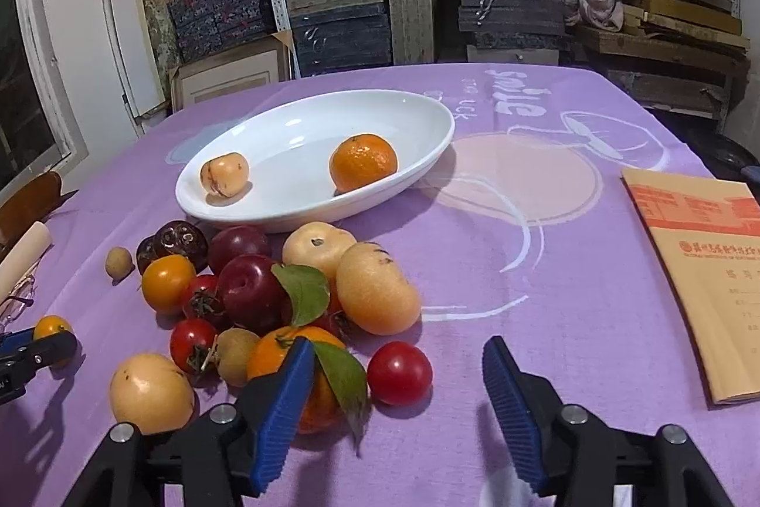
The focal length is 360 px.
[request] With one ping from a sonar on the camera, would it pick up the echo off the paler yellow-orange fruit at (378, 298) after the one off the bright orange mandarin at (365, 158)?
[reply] No.
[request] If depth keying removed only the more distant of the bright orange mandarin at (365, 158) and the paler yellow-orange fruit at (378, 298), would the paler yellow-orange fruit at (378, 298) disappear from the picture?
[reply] No.
